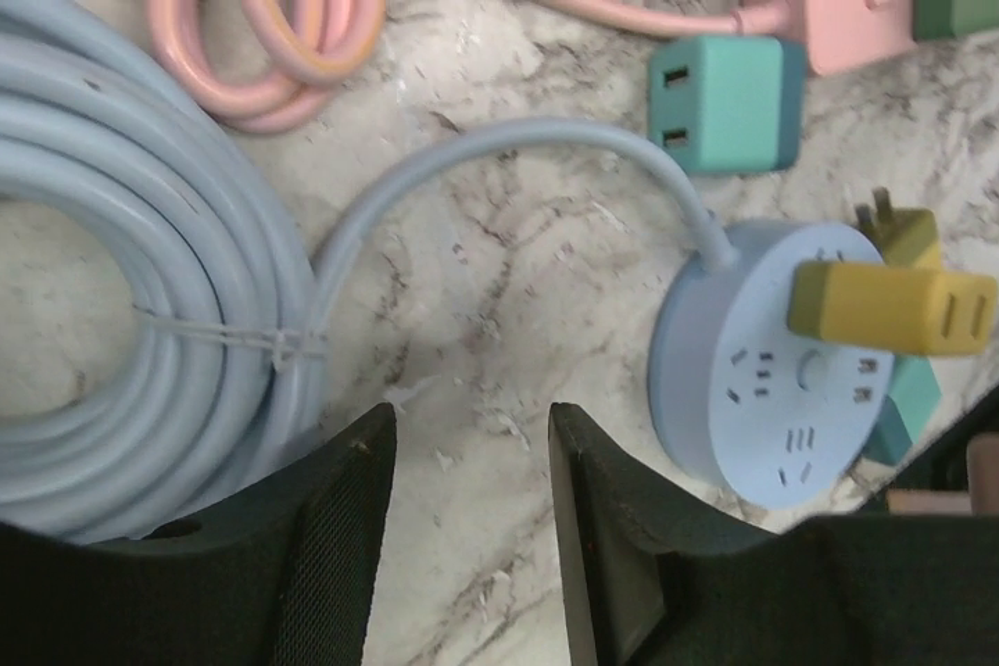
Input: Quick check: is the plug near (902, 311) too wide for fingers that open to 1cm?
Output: Yes.
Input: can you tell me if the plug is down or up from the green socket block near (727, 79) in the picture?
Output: Down.
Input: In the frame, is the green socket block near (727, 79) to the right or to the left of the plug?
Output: Left.
